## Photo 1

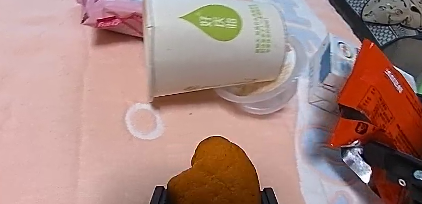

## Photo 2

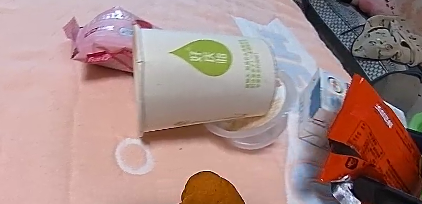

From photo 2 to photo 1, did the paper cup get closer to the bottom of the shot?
no
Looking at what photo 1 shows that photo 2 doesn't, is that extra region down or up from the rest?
down
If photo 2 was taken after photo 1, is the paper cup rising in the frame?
no
